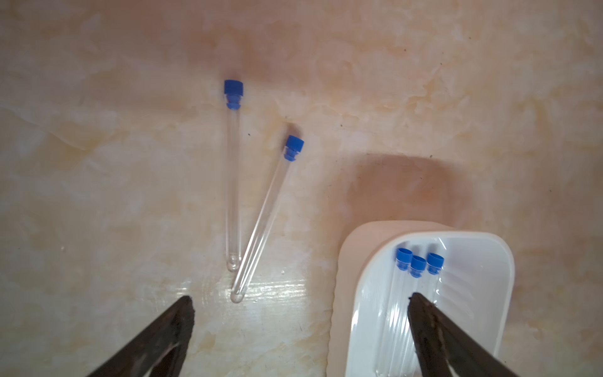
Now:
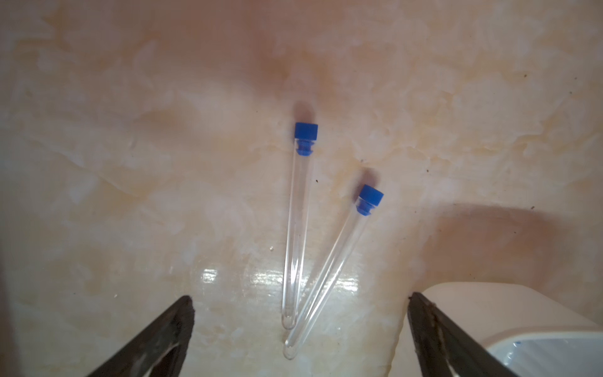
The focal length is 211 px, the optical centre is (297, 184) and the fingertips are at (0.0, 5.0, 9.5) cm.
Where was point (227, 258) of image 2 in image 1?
[172, 207]
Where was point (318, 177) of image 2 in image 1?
[250, 131]
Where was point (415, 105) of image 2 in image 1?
[323, 71]
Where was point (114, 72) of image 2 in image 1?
[62, 39]
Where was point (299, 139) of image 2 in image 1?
[227, 95]
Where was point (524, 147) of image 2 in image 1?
[414, 106]
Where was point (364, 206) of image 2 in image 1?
[290, 152]
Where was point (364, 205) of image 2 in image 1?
[289, 152]
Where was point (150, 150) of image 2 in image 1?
[96, 107]
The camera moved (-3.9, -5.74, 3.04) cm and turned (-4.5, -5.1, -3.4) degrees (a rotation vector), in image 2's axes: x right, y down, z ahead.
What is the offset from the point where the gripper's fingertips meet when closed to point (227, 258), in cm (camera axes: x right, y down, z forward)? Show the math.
In image 1: (172, 207)
Lens distortion: small
With the camera's turn undone = (172, 207) rotated by (4.5, 5.1, 3.4) degrees = (196, 183)
Parallax in y = 183 - 258 = -75 px
Pixels from centre = 183 - 184 = -1 px
Depth = (focal length * move down - pixels from centre * move ahead) / parallax = (211 * (-5.74) - (-1) * 3.04) / (-75) = (-1211.14 - (-3.04)) / (-75) = -1208.1 / (-75) = 16.1 cm
Right of the camera: about -5.3 cm
Down from the camera: about 5.2 cm
Offset = (right, down, depth) - fingertips = (-5.3, 5.2, 16.1) - (0.0, 5.0, 9.5) = (-5.3, 0.2, 6.6) cm
If I closed now, would that point be between the fingertips? no
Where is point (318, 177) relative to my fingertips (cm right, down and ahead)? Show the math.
In image 1: (250, 131)
Lens distortion: small
With the camera's turn undone = (250, 131) rotated by (4.5, 5.1, 3.4) degrees = (272, 112)
Parallax in y = 112 - 177 = -65 px
Pixels from centre = 112 - 184 = -72 px
Depth = (focal length * move down - pixels from centre * move ahead) / parallax = (211 * (-5.74) - (-72) * 3.04) / (-65) = (-1211.14 - (-218.88)) / (-65) = -992.26 / (-65) = 15.3 cm
Right of the camera = (x - centre x) * depth / focal length = (318 - 297) * 15.3 / 211 = 1.5 cm
Down from the camera = (y - centre y) * depth / focal length = (177 - 184) * 15.3 / 211 = -0.5 cm
Offset = (right, down, depth) - fingertips = (1.5, -0.5, 15.3) - (0.0, 5.0, 9.5) = (1.5, -5.5, 5.8) cm
If I closed now, would that point be between the fingertips? no
